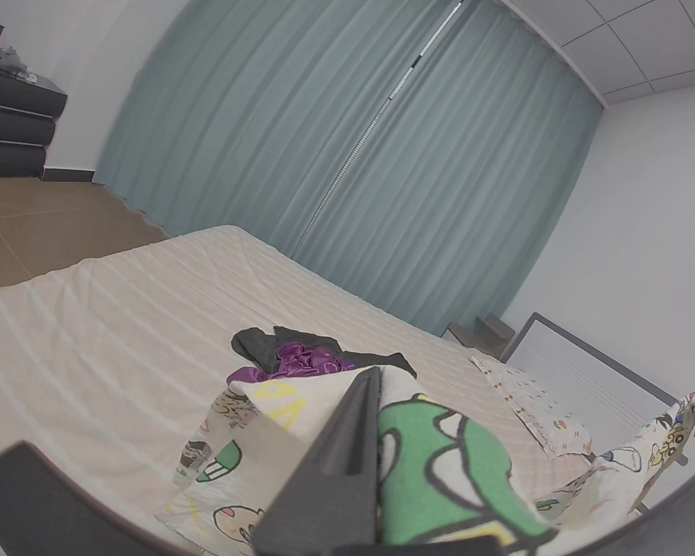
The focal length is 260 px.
Which is at less depth: the spot at 536,315 or the spot at 475,383?
spot at 475,383
Which is at less depth: the spot at 428,349 or the spot at 466,201?
spot at 428,349
What's the range from the camera to the spot at 251,56? (Unit: meters) Digits only.
1.27
The spot at 518,134 and the spot at 251,56: distance? (Unit: meters) Digits only.
1.95
I want to know how far the spot at 518,134 is from the camera. (Unit: meters) Digits only.
1.44
Does the spot at 498,31 sit beyond the 3 m mark from the camera?
No.
